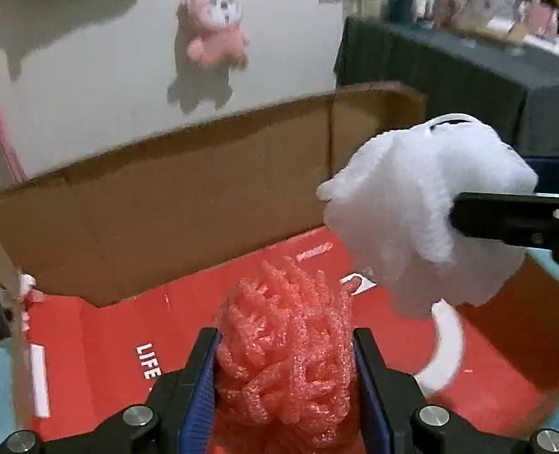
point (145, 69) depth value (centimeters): 97.3
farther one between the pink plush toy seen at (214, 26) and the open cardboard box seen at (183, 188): pink plush toy
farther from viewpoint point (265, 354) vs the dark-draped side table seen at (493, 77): dark-draped side table seen at (493, 77)
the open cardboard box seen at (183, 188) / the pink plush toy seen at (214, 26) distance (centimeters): 76.3
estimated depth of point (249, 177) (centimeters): 32.0
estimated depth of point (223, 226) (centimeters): 33.7
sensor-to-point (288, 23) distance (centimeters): 106.7
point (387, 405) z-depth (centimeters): 8.1
